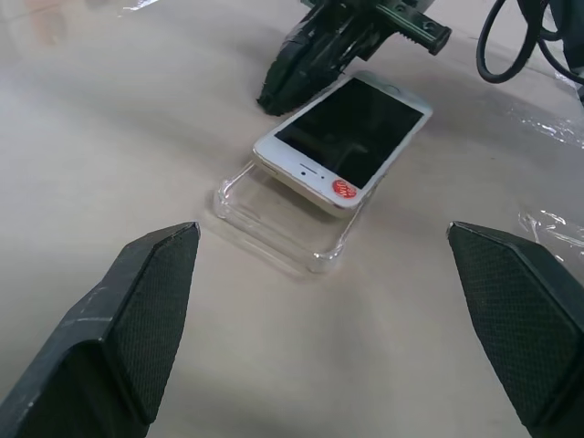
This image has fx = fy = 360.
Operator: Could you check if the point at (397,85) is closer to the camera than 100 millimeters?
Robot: Nope.
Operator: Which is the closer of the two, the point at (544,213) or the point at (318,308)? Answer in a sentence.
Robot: The closer one is the point at (318,308).
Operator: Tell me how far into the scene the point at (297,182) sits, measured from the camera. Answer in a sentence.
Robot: That's 156 millimeters.
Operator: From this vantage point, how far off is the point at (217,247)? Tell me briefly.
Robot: 138 millimeters, roughly.
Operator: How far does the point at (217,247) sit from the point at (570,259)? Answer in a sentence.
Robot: I'd say 169 millimeters.
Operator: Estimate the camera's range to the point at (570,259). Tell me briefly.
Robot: Roughly 173 millimeters from the viewpoint.
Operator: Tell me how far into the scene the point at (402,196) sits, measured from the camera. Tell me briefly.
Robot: Depth: 180 millimeters.
